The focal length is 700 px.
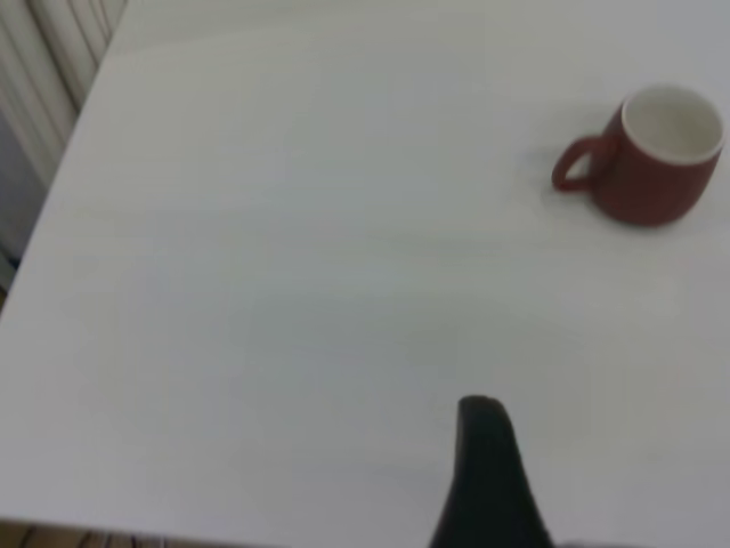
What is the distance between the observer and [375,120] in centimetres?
64.2

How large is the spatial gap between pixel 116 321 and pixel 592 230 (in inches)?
15.49

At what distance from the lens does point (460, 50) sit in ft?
2.226

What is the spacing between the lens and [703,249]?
0.573 m

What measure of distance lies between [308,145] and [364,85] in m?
0.086

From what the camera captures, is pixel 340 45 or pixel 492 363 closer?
pixel 492 363

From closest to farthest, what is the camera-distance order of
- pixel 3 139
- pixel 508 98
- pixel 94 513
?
pixel 94 513, pixel 3 139, pixel 508 98

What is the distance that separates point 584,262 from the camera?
1.872 ft

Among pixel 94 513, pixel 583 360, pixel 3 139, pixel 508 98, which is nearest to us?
pixel 94 513

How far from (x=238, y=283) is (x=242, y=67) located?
233 mm

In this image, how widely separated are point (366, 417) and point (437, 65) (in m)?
0.350

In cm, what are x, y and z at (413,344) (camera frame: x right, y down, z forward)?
(3.2, 4.8, 54.2)

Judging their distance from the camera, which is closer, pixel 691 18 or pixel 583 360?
pixel 583 360

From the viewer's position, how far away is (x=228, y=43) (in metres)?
0.690

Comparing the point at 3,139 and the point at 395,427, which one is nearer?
the point at 395,427

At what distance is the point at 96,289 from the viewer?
570mm

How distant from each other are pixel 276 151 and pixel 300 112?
0.048m

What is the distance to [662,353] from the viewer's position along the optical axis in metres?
0.534

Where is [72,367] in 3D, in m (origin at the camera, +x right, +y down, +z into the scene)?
(-0.230, 0.065, 0.540)

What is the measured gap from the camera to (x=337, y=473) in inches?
19.66

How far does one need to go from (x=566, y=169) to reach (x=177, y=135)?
345 mm

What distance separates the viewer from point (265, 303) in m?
0.561

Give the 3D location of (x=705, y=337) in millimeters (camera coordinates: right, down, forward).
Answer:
(254, 42, 539)
